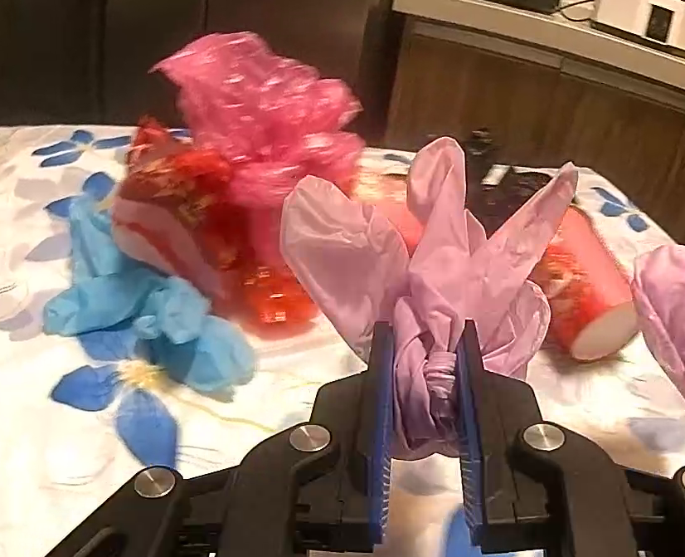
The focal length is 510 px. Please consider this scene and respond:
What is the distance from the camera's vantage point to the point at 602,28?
3.240 ft

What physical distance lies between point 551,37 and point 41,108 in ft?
4.026

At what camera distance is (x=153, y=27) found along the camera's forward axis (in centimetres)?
99.8

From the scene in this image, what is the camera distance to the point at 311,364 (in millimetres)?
264

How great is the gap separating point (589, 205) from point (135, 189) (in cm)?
47.1

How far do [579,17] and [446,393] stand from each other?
1363 mm

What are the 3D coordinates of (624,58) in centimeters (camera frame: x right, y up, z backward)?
(50.2, 39.1, -75.9)

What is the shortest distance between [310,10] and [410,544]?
0.884 m

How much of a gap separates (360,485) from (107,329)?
21.9 centimetres

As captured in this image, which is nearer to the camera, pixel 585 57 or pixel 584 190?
pixel 584 190

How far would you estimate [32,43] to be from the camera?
39.81 inches

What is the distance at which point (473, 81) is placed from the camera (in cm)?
91.4

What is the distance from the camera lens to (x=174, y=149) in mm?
254

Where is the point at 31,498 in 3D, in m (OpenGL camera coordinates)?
(-0.128, -0.091, -0.166)

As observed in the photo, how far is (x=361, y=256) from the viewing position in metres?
0.112

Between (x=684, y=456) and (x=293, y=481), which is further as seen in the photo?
(x=684, y=456)

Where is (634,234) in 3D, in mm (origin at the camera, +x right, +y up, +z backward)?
(304, 41, -473)

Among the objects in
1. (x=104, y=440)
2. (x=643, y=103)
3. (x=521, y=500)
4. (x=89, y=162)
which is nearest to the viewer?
(x=521, y=500)

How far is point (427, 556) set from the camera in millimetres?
181

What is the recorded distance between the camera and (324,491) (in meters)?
0.077

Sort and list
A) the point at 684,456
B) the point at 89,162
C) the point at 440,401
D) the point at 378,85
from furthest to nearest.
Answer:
the point at 378,85 > the point at 89,162 > the point at 684,456 > the point at 440,401

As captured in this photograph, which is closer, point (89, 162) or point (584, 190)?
point (89, 162)

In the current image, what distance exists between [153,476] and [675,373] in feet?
0.555
